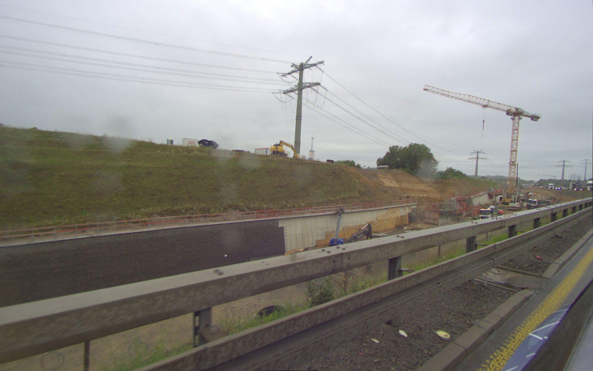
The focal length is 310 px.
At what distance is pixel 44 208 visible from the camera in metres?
34.5

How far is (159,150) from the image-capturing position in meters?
52.2

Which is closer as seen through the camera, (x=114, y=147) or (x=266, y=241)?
(x=266, y=241)

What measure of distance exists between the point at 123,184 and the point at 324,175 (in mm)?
41892

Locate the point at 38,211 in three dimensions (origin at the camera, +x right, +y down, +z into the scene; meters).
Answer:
(-28.18, 3.16, 33.95)

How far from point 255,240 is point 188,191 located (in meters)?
12.4

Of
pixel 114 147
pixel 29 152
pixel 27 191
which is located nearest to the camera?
pixel 27 191

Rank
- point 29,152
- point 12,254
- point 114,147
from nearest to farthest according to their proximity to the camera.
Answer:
point 12,254
point 29,152
point 114,147

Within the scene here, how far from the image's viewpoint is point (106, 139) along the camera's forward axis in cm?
5210

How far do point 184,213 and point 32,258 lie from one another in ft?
53.6

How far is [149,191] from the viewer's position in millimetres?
42942

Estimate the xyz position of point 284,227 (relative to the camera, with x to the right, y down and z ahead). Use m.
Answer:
(-1.21, 6.92, 48.79)

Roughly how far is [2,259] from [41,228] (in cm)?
449

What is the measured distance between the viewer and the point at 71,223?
33893 millimetres

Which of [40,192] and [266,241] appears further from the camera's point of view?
[266,241]

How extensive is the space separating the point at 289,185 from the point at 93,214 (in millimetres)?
32986

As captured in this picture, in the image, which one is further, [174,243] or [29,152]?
[29,152]

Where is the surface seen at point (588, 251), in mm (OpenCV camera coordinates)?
(6680, 1501, 6927)

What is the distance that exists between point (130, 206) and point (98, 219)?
4.37 m

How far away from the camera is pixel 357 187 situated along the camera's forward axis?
71692 millimetres

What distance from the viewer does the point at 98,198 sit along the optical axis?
126 ft

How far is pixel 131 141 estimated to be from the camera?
5431 cm

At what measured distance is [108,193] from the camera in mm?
39889
